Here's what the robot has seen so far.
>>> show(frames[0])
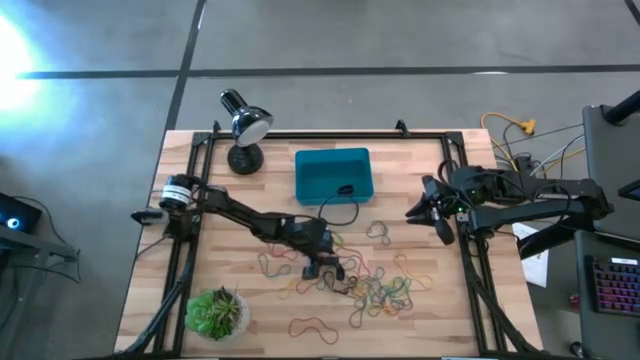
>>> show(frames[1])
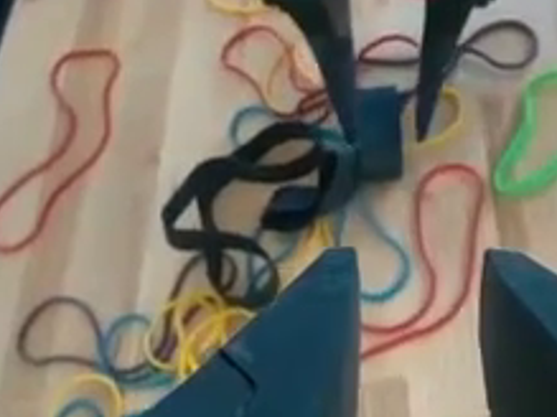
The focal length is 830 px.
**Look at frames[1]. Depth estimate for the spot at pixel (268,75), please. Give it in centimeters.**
46.5 cm

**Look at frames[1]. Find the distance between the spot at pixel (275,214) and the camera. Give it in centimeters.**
39.6 cm

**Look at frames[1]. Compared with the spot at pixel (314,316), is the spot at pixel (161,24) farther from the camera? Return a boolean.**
True

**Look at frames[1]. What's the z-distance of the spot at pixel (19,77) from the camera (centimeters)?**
55.1 cm

